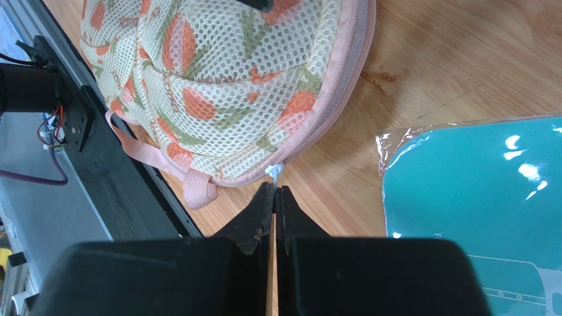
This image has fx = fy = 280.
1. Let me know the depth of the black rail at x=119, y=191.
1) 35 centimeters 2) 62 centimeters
1) 35 centimeters
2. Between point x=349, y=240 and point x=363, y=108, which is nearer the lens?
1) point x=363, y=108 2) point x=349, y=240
2) point x=349, y=240
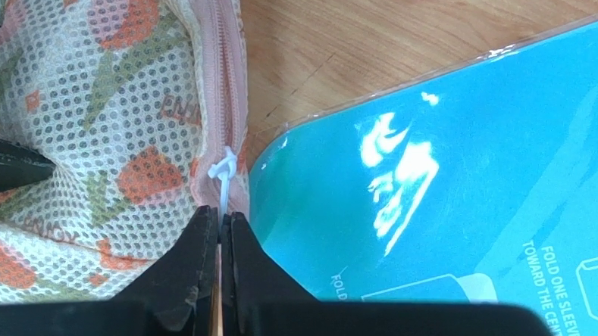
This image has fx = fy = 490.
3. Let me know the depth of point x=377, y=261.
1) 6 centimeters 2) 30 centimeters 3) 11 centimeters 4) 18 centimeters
4) 18 centimeters
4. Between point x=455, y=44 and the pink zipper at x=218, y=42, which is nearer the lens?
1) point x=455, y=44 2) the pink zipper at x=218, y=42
2) the pink zipper at x=218, y=42
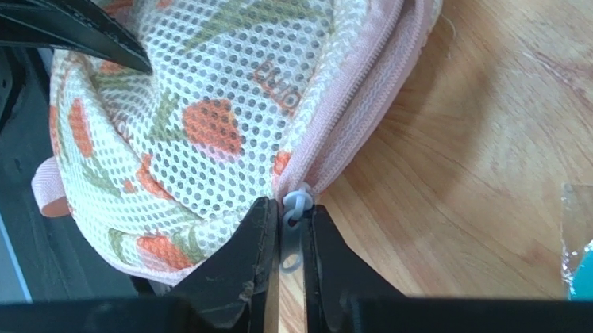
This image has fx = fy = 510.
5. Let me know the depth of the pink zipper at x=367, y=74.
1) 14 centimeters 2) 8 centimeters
1) 14 centimeters
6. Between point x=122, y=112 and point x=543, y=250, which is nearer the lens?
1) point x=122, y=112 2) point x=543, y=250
2) point x=543, y=250
